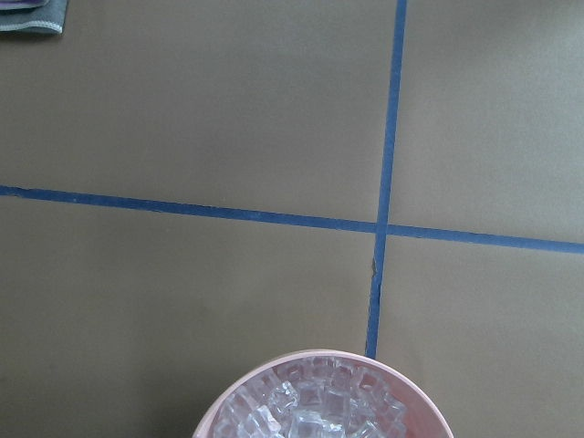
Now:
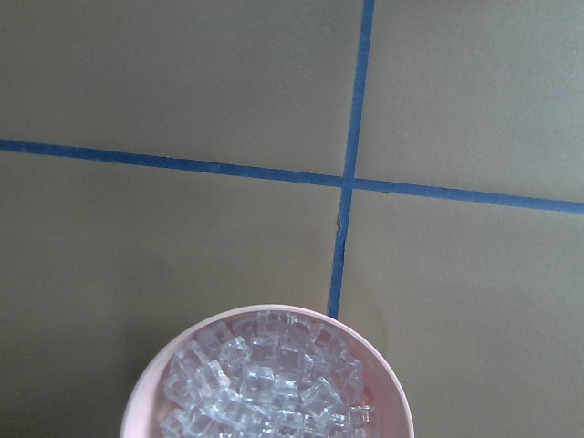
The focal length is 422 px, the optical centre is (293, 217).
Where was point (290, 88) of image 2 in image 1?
[326, 140]
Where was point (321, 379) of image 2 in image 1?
[368, 422]
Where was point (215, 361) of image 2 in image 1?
[264, 406]
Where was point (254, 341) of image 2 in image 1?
[300, 386]
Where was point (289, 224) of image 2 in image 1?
[327, 268]
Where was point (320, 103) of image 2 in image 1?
[354, 154]
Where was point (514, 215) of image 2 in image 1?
[540, 258]
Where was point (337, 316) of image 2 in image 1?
[375, 359]
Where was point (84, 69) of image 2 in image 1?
[133, 125]
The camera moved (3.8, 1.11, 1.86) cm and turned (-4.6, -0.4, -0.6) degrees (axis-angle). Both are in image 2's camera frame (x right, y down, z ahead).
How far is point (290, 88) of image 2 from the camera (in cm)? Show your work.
In image 1: (326, 140)
Lens distortion: small
With the camera's turn undone = (326, 140) rotated by (4.6, 0.4, 0.6) degrees = (331, 105)
Shift in x = 331 - 290 = 41 px
Pixels from centre = 331 - 293 = 38 px
Depth = (focal length * move right - pixels from centre * move ahead) / shift = (422 * 3.8 - 38 * 1.86) / 41 = (1603.6 - 70.68) / 41 = 1532.92 / 41 = 37.4 cm
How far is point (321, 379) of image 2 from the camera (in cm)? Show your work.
In image 1: (368, 422)
Lens distortion: small
With the camera's turn undone = (368, 422) rotated by (4.6, 0.4, 0.6) degrees = (366, 383)
Shift in x = 366 - 321 = 45 px
Pixels from centre = 366 - 293 = 73 px
Depth = (focal length * move right - pixels from centre * move ahead) / shift = (422 * 3.8 - 73 * 1.86) / 45 = (1603.6 - 135.78) / 45 = 1467.82 / 45 = 32.6 cm
